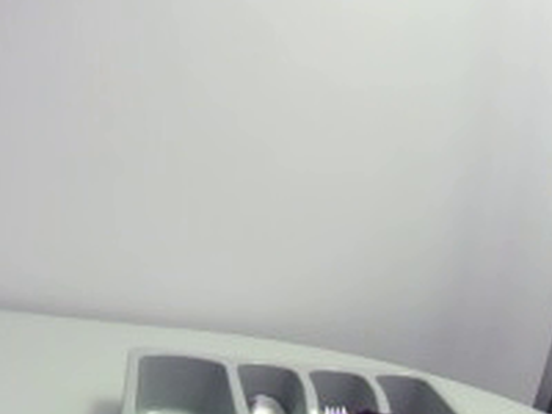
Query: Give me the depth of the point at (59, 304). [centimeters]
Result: 77 cm
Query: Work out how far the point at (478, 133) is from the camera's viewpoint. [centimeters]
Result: 88 cm
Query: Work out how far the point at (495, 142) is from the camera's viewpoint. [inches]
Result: 35 in
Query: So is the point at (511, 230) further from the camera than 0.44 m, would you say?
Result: yep
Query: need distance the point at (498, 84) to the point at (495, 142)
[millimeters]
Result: 85 mm
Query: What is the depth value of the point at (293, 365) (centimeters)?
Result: 55 cm
